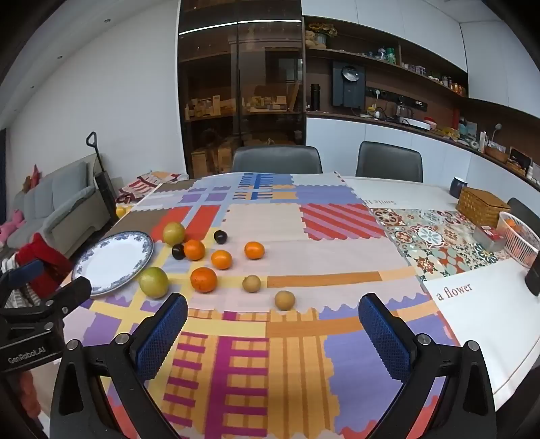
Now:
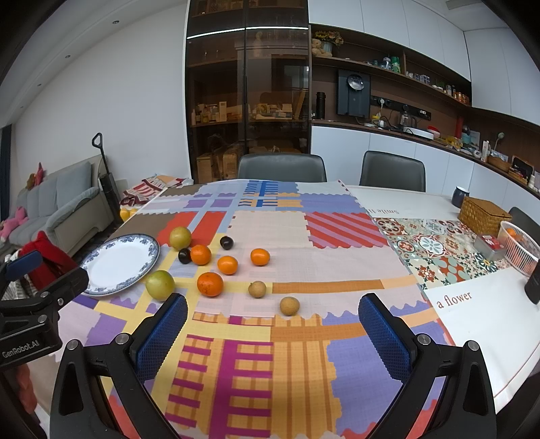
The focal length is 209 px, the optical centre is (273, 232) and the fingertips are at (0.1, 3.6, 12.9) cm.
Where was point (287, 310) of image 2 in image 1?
[282, 304]
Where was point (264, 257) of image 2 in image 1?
[258, 250]
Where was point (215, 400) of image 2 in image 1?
[210, 398]
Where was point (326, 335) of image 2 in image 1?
[323, 330]
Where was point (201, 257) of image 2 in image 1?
[195, 252]
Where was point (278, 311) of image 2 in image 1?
[274, 305]
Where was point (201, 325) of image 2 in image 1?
[196, 322]
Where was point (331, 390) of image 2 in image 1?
[329, 387]
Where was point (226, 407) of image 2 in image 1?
[222, 406]
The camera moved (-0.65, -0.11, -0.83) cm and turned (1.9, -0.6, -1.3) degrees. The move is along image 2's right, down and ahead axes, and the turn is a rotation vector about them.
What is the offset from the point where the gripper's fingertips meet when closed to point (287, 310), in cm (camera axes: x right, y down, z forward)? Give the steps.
Same point in image 1: (282, 304)
Lens distortion: small
With the camera's turn undone = (282, 304) rotated by (-1.9, 0.6, 1.3) degrees = (283, 312)
Shift in x = 283 - 287 = -4 px, too small to triangulate
Estimated depth ≈ 27.2 cm
Right of the camera ≈ 1.9 cm
Down from the camera ≈ 10.6 cm
Offset = (right, down, depth) - fingertips = (1.9, 10.6, 27.2) - (0.1, 3.6, 12.9) = (1.8, 7.0, 14.3) cm
Between the fingers? no
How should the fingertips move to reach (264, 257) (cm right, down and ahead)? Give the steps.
Same point in image 1: (258, 250)
Lens distortion: small
With the camera's turn undone = (258, 250) rotated by (-1.9, 0.6, 1.3) degrees = (260, 257)
Shift in x = 260 - 264 = -4 px, too small to triangulate
Estimated depth ≈ 36.3 cm
Right of the camera = (x - centre x) · depth / focal length = (264 - 273) · 36.3 / 209 = -1.6 cm
Down from the camera = (y - centre y) · depth / focal length = (257 - 232) · 36.3 / 209 = 4.3 cm
Offset = (right, down, depth) - fingertips = (-1.6, 4.3, 36.3) - (0.1, 3.6, 12.9) = (-1.7, 0.7, 23.4) cm
Between the fingers? no
